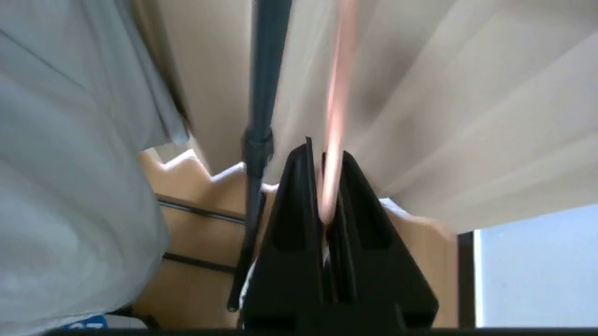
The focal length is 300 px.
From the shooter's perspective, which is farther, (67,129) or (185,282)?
(185,282)

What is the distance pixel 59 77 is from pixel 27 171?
0.094 m

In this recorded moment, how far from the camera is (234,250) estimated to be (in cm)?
101.9

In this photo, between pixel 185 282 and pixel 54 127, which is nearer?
pixel 54 127

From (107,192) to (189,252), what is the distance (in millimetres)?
647

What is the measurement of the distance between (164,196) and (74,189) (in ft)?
2.329

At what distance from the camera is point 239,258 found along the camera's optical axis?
39.19 inches

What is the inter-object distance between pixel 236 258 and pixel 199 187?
0.900 ft

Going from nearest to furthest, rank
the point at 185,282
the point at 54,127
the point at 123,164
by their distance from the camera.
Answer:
the point at 54,127
the point at 123,164
the point at 185,282

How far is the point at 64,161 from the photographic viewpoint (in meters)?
0.314

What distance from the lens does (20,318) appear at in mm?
304

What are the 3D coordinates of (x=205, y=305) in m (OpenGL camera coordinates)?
(-0.286, -0.427, -0.934)

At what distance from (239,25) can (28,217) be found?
14.79 inches

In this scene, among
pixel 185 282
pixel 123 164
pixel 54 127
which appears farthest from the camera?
pixel 185 282

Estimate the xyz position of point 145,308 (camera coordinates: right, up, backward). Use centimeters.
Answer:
(-46.1, -42.6, -91.0)

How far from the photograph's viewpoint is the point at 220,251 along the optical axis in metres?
1.009

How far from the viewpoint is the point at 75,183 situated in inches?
13.24

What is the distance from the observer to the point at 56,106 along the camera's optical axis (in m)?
0.285

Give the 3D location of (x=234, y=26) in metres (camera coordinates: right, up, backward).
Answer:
(-0.100, 0.227, -0.482)

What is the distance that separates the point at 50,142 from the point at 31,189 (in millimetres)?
47

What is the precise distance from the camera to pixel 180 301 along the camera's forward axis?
3.059 ft

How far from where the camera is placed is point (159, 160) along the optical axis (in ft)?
3.421
